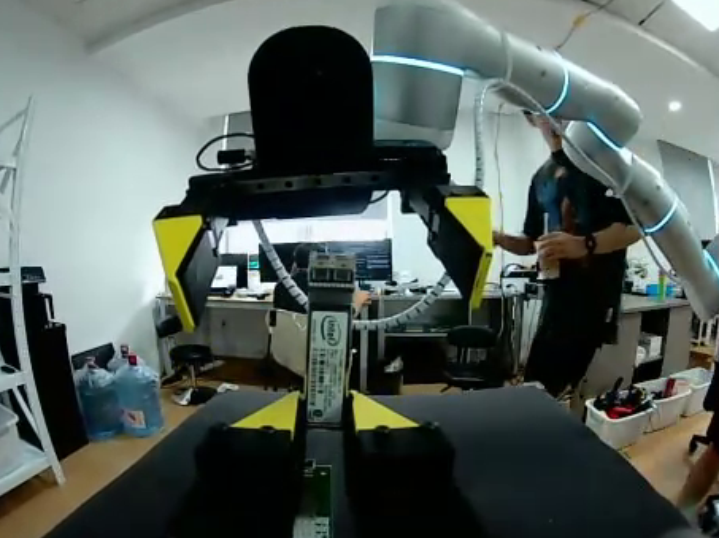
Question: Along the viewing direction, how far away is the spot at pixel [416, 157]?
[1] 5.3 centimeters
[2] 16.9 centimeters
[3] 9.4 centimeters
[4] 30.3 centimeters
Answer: 2

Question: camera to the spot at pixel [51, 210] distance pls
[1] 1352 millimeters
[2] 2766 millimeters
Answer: 1

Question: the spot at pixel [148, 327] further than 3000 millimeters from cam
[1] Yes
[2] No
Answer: 2

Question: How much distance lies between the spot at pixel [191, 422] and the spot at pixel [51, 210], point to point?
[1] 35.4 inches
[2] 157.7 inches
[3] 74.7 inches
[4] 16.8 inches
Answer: 3

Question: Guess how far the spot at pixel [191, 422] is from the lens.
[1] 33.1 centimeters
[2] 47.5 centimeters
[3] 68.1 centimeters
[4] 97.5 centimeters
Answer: 2

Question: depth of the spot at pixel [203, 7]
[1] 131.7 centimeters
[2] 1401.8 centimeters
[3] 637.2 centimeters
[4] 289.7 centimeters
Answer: 1

